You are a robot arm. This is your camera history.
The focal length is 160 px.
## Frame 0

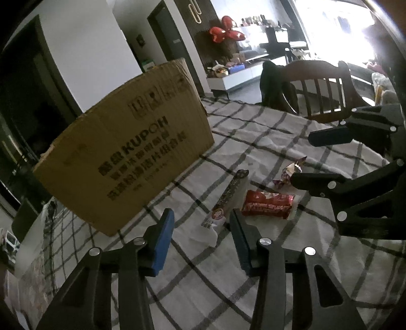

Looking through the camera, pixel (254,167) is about 197 mm away.
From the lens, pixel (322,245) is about 101 mm away.
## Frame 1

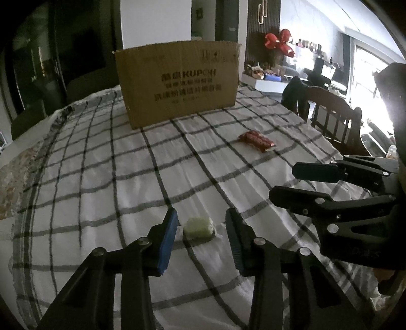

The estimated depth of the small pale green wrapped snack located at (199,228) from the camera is 138 mm.
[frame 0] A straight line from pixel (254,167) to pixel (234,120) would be 135 mm long.
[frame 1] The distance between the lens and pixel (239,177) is 189 mm.
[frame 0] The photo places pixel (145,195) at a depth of 208 mm.
